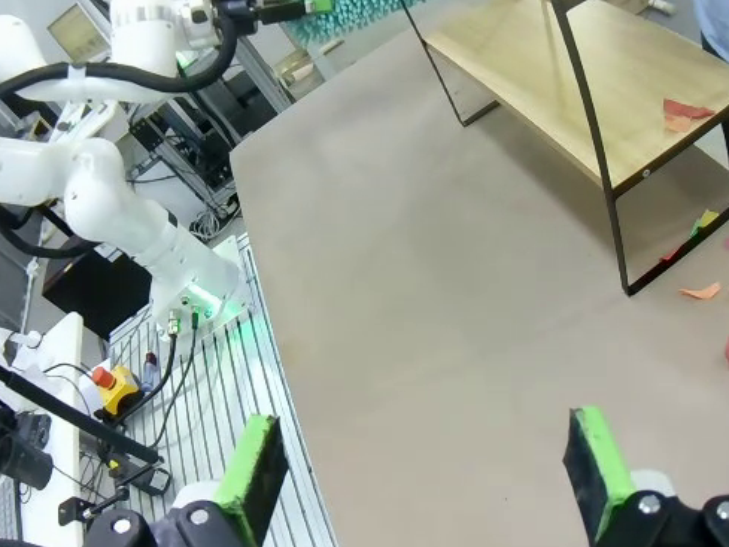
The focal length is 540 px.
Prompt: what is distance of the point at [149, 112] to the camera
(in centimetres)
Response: 216.7

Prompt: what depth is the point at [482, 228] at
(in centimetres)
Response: 66.4

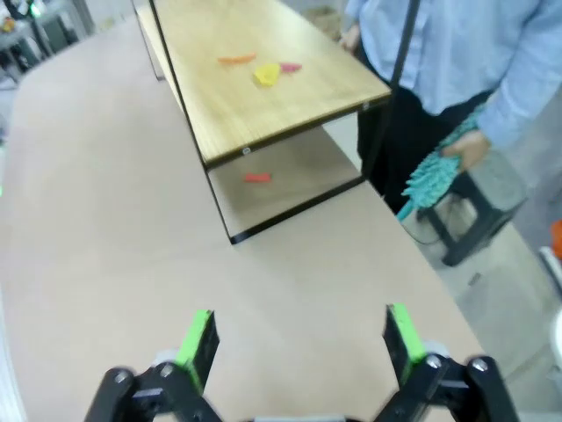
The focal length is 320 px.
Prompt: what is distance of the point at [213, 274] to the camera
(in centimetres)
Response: 37.5

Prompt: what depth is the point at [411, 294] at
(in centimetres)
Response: 35.7

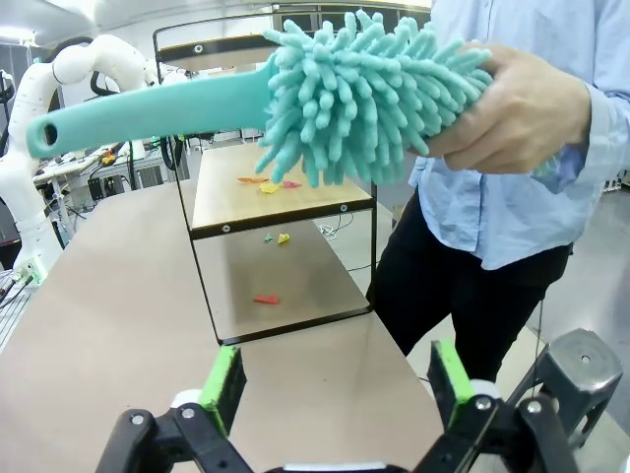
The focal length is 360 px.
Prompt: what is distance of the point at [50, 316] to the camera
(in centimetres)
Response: 48.5

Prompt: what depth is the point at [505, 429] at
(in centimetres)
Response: 8.2

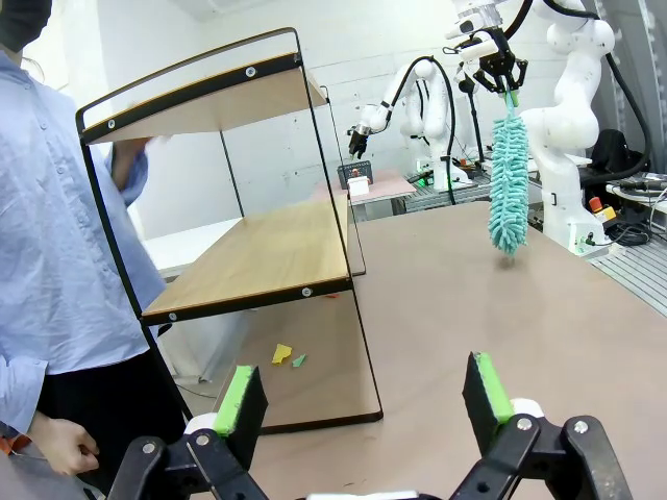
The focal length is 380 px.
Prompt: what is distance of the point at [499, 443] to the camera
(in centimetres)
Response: 8.3

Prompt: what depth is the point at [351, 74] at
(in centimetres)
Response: 320.8

